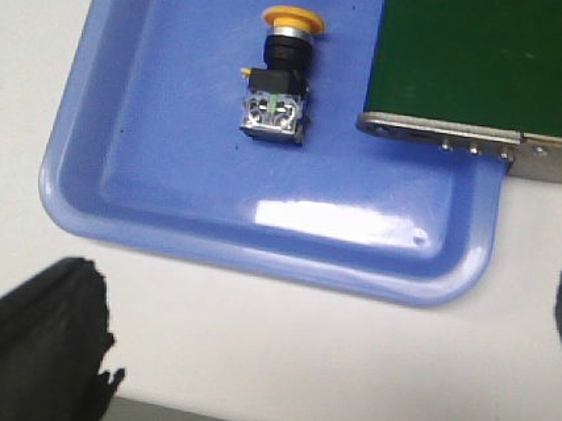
The spot at (462, 200) — depth? Reply in plain English. It's roughly 351 millimetres from the lens.
Measured from the camera, is the spot at (558, 411) farther than the spot at (5, 346)? (yes/no) yes
Say how far the button at (281, 74) is from the spot at (33, 380). Reply in plain English. Approximately 301 millimetres.
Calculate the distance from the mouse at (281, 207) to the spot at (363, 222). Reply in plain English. There isn't a mouse in this view.
